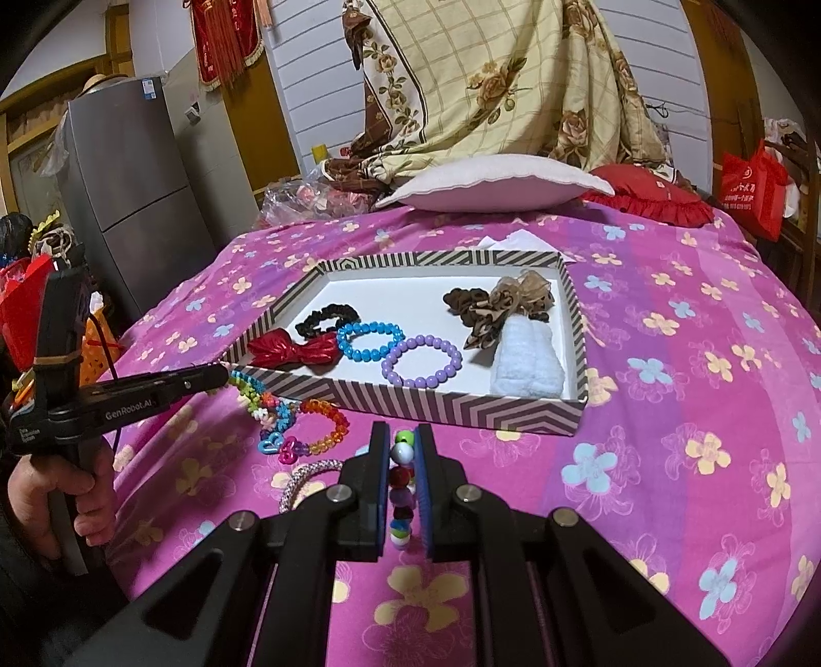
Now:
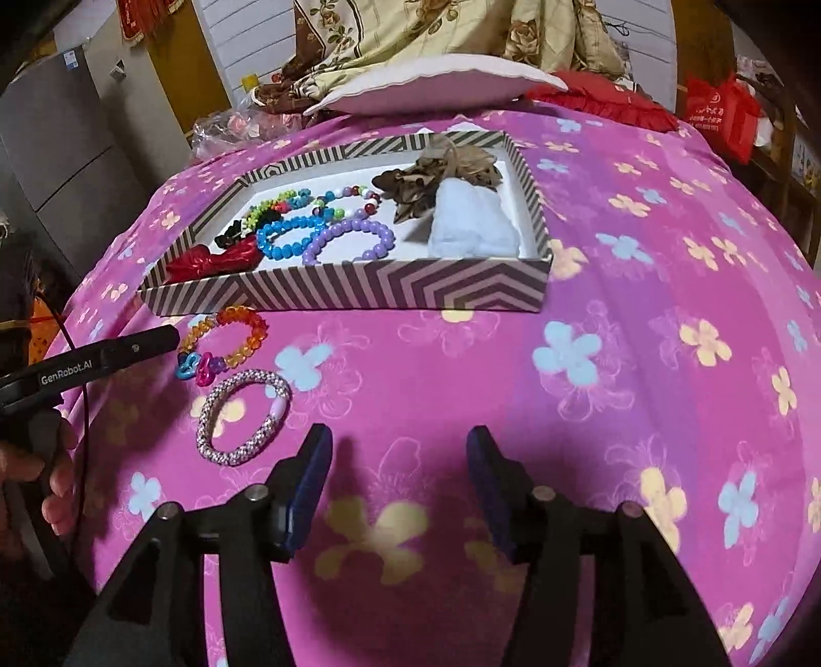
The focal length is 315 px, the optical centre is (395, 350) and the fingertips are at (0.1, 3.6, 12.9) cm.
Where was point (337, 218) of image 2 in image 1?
[412, 330]
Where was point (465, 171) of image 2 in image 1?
[524, 300]
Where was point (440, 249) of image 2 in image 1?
[501, 384]
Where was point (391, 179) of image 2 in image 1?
[461, 302]
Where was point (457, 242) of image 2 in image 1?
[516, 380]
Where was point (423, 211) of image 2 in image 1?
[489, 342]
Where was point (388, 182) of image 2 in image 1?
[456, 301]
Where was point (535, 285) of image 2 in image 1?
[573, 418]
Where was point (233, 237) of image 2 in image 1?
[313, 328]
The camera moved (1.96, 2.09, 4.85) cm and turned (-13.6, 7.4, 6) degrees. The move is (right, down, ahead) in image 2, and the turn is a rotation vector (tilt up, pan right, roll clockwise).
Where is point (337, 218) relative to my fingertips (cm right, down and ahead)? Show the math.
In image 1: (412, 330)
Lens distortion: too large to triangulate
Depth ≈ 24.9 cm
Right of the camera ≈ -4.9 cm
Down from the camera ≈ -11.3 cm
From the fingertips = (right, down, depth) − fingertips = (-4.9, -11.3, 24.9) − (0.1, 3.6, 12.9) = (-5.0, -14.9, 12.0) cm
Is that point where the fingertips would close? no
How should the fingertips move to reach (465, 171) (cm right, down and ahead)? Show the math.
In image 1: (524, 300)
Lens distortion: too large to triangulate
Depth ≈ 21.1 cm
Right of the camera ≈ 5.4 cm
Down from the camera ≈ -13.9 cm
From the fingertips = (right, down, depth) − fingertips = (5.4, -13.9, 21.1) − (0.1, 3.6, 12.9) = (5.3, -17.5, 8.2) cm
Is that point where the fingertips would close? no
